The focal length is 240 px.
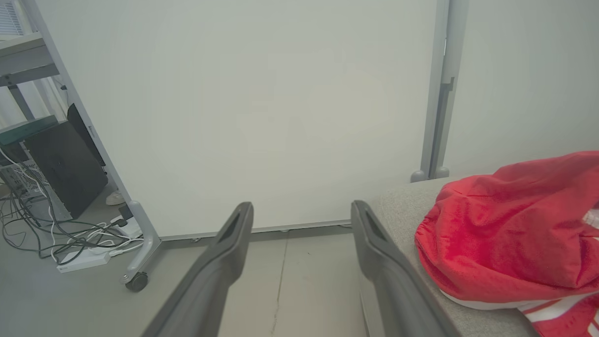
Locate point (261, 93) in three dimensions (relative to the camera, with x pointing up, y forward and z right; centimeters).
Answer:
(20.0, 66.9, -10.2)

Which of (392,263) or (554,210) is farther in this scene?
(554,210)

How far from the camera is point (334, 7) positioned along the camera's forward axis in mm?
586

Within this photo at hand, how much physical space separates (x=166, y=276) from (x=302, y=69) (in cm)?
80.7

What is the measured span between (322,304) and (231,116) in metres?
0.584

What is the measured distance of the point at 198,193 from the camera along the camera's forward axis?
80.2 centimetres

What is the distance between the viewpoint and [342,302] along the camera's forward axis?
63.8 centimetres

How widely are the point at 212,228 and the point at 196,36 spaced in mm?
600

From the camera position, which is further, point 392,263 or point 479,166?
point 479,166

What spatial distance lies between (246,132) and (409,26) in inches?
19.49

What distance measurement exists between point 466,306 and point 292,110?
0.578 metres

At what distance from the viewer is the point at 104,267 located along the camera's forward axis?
0.892 meters

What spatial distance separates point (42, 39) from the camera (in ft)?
2.101

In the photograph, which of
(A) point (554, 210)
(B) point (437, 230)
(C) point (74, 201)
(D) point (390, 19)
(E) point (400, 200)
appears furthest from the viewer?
(C) point (74, 201)

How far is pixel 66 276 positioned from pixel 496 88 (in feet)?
5.182

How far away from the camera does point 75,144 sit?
1454 mm

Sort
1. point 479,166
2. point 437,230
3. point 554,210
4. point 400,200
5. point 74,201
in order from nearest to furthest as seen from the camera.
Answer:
1. point 554,210
2. point 437,230
3. point 400,200
4. point 479,166
5. point 74,201

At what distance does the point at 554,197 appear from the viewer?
20.6 cm

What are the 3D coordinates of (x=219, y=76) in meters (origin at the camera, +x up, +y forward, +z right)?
(0.239, 0.651, -0.209)

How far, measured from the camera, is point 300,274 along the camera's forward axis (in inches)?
29.25

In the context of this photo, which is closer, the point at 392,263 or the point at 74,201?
the point at 392,263

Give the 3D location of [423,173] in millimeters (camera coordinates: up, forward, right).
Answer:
(-16, 759, 390)

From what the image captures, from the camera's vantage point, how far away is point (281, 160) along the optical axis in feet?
2.466
